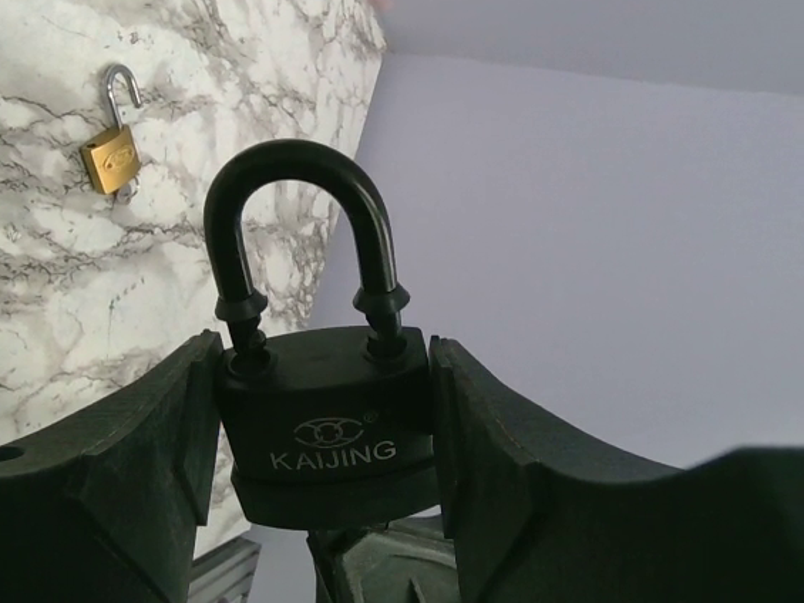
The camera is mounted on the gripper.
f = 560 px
> With y pointing up, when moving the mouse from the smooth black arch-shackled padlock at (325,408) to the brass padlock at (110,154), is the vertical offset negative or positive?
positive
> A vertical partition drawn in the image halfway between the smooth black arch-shackled padlock at (325,408) and the brass padlock at (110,154) splits the picture in two. Which part holds the brass padlock at (110,154): right or left?
left
> Which side of the frame, left or right, would you cut away to lose the smooth black arch-shackled padlock at (325,408) while keeping the brass padlock at (110,154)?
right
> Assuming they are the same real size, which would fill less of this camera's frame, the brass padlock at (110,154) or the smooth black arch-shackled padlock at (325,408)?
the brass padlock
